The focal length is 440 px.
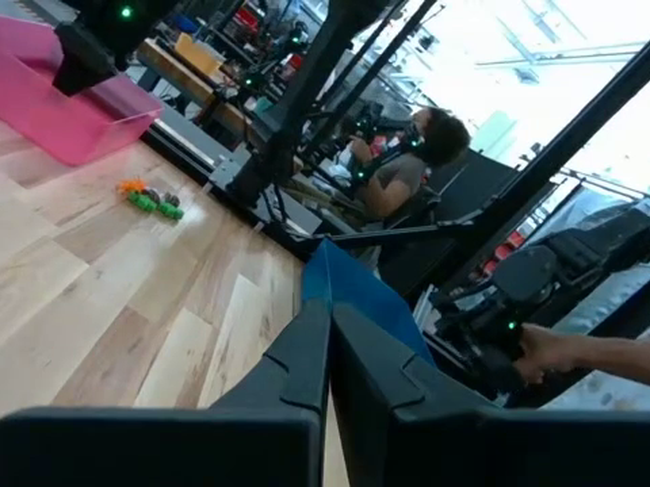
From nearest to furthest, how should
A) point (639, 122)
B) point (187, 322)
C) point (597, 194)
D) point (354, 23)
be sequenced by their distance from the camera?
1. point (187, 322)
2. point (354, 23)
3. point (597, 194)
4. point (639, 122)

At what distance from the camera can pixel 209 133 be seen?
1.760 m

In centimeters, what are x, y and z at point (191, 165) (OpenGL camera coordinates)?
(-22.3, 13.0, -71.9)

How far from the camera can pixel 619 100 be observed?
71.7 centimetres

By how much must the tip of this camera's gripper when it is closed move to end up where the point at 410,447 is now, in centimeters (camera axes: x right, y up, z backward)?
(0.9, -0.6, 5.4)

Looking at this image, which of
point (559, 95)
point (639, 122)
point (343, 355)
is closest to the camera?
point (343, 355)

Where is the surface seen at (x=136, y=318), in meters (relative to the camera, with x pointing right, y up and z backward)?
(-0.159, -0.063, -0.357)

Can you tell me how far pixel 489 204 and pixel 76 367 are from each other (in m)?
0.679

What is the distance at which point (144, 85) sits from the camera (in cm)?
166.6

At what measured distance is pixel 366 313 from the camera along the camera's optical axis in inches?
30.40

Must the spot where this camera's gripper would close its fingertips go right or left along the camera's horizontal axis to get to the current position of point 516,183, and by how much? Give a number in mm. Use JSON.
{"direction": "right", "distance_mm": 317}

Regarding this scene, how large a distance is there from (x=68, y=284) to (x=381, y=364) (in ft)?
1.093

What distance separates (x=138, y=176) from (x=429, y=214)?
177.7cm

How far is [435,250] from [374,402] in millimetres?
821

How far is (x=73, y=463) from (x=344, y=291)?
2.405 ft

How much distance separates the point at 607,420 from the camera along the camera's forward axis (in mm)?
37

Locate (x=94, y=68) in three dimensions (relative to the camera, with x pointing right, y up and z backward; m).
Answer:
(-0.237, 0.180, -0.432)

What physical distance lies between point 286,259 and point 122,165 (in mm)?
297

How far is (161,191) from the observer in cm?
59.1

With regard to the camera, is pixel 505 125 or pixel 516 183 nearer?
pixel 516 183

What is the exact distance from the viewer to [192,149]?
0.800 meters

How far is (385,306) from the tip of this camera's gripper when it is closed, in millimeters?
675

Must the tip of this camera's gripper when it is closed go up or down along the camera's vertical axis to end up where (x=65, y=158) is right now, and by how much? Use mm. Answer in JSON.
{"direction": "up", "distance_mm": 113}

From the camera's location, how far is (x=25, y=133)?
44.7 centimetres

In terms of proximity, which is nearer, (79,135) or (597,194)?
(79,135)

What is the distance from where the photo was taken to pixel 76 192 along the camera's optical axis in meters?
0.440
